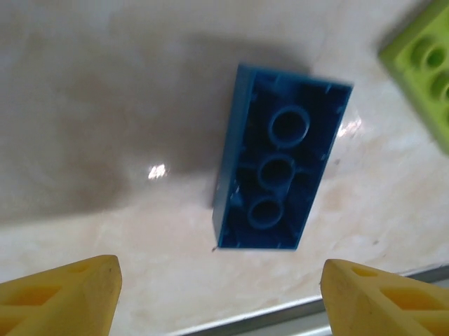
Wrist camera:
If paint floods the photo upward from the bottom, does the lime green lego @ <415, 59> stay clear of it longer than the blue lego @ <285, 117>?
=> yes
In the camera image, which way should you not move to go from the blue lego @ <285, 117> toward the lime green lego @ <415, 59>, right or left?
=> left
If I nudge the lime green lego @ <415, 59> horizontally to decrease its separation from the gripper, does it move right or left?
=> left
